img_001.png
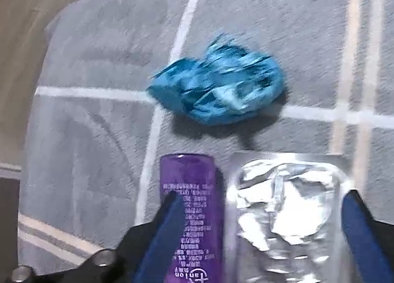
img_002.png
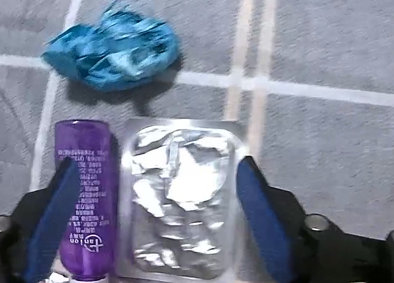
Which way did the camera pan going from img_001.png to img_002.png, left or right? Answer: Right.
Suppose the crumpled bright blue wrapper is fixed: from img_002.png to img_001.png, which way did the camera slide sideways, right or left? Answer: Left.
